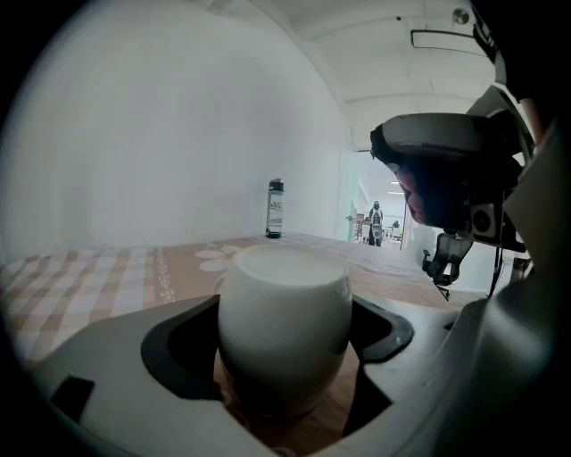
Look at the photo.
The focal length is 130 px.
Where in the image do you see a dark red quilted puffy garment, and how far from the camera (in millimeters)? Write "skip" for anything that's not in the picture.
skip
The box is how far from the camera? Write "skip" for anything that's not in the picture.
skip
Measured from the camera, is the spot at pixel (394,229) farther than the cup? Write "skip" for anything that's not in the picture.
Yes
